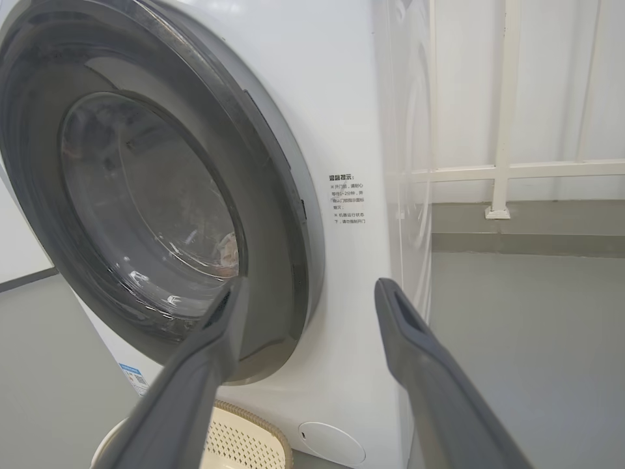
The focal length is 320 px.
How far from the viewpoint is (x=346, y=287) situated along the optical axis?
31.7 cm

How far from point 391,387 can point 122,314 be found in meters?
0.389

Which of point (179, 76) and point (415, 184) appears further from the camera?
point (415, 184)

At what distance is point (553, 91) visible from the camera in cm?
83.6

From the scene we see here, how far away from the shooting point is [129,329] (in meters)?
0.467

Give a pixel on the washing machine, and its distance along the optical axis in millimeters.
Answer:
(342, 98), 239 millimeters

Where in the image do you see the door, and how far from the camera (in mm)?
(276,195), 250 mm

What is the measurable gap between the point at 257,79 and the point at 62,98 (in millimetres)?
241

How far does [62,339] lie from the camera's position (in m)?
0.946

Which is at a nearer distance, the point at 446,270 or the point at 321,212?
the point at 321,212

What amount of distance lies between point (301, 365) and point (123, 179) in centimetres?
36.6

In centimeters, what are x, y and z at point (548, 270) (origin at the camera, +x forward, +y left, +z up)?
(87.2, -64.0, -9.7)

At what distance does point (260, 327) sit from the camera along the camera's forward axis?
1.071 ft

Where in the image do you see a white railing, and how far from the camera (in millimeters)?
(536, 169), 900 millimeters

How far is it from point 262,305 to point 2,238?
5.362ft

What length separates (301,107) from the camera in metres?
0.253

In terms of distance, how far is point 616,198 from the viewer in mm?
961

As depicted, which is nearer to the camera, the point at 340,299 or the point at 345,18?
the point at 345,18

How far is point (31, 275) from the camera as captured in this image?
55.16 inches

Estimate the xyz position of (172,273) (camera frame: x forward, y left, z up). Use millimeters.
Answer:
(498, 220, -63)
